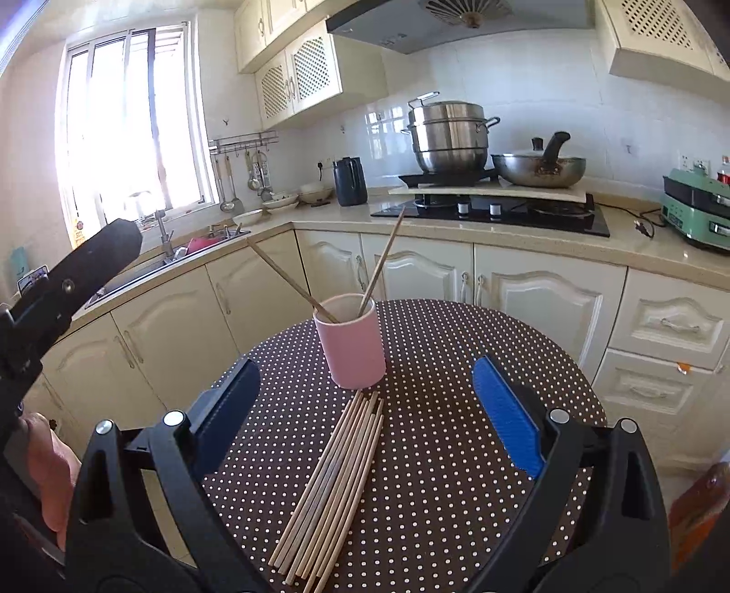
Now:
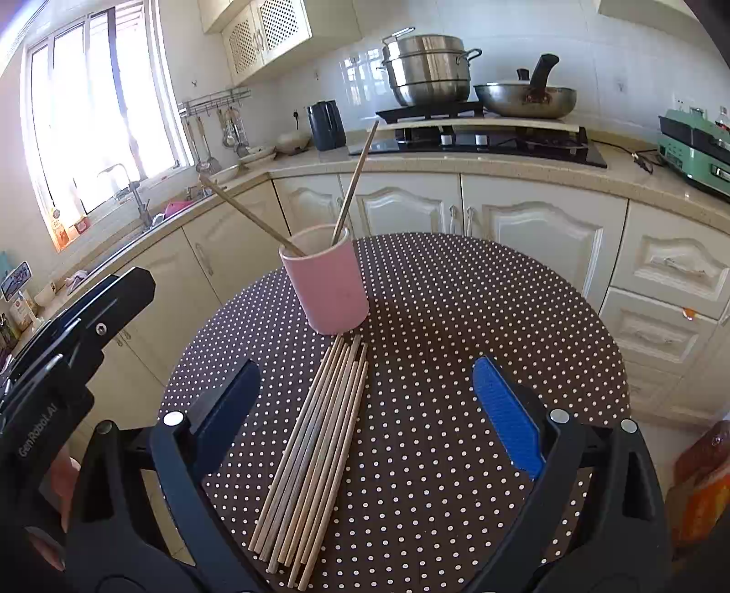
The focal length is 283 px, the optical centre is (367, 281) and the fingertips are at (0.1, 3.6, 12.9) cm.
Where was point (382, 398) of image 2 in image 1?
[394, 446]
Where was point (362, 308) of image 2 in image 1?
[379, 367]
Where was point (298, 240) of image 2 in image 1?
[329, 305]
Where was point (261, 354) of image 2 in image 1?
[287, 400]
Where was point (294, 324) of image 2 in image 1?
[317, 377]
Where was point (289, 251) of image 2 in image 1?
[321, 315]
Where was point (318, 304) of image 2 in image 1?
[342, 362]
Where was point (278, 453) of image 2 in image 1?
[301, 485]
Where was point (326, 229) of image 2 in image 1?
[354, 297]
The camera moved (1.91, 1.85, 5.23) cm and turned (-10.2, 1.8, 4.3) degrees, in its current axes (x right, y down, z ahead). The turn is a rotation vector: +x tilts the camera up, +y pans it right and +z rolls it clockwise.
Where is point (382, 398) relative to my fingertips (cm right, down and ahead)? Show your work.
Match in image 1: (394, 446)
Lens distortion: too large to triangulate
Depth by eye: about 25.1 cm
Right of the camera: about 1.4 cm
Down from the camera: about 11.2 cm
From the fingertips = (right, down, depth) - fingertips = (1.4, 11.2, 25.1) - (0.1, 3.6, 12.9) = (1.3, 7.6, 12.2) cm
Between the fingers? no
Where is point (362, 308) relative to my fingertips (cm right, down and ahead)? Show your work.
Match in image 1: (379, 367)
Lens distortion: too large to triangulate
Depth by eye: about 34.0 cm
Right of the camera = (x - centre x) * depth / focal length = (362 - 367) * 34.0 / 283 = -0.6 cm
Down from the camera = (y - centre y) * depth / focal length = (308 - 281) * 34.0 / 283 = 3.2 cm
From the fingertips = (right, down, depth) - fingertips = (-0.6, 3.2, 34.0) - (0.1, 3.6, 12.9) = (-0.7, -0.4, 21.1) cm
Between the fingers? no
